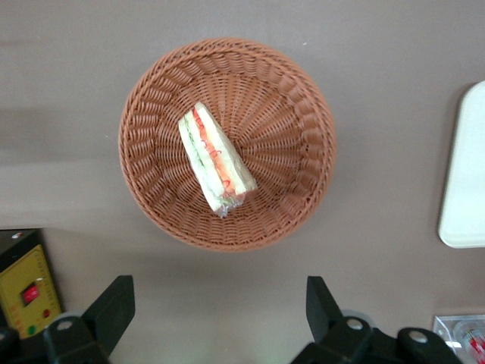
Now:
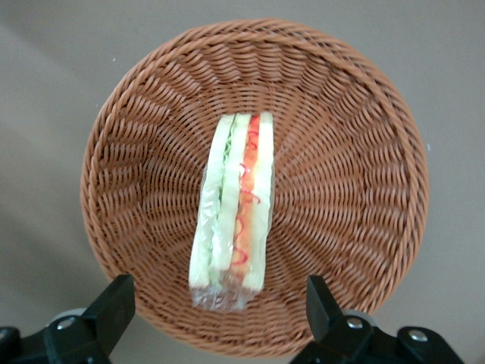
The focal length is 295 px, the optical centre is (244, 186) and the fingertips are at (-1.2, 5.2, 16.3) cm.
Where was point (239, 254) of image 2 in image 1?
[225, 182]
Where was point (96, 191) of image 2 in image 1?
[134, 177]
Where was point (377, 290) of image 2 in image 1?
[320, 181]
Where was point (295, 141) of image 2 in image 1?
[240, 104]
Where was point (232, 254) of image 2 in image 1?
[222, 185]
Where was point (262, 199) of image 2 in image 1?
[221, 149]
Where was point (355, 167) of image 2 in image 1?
[286, 106]
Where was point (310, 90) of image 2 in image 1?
[238, 71]
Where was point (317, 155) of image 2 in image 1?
[258, 108]
